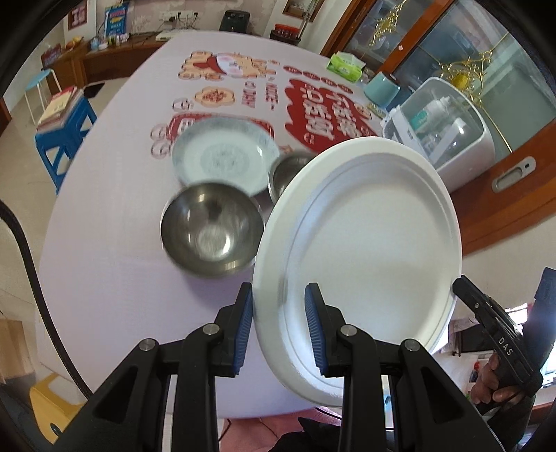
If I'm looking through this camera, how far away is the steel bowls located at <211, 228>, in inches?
about 11.0 inches
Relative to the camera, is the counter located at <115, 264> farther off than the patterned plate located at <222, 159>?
no
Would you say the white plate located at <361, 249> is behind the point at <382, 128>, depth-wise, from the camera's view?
no
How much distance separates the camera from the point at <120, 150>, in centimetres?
about 30.3 centimetres
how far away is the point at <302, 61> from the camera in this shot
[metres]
about 0.634 metres
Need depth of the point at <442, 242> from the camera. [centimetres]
about 19.3 centimetres
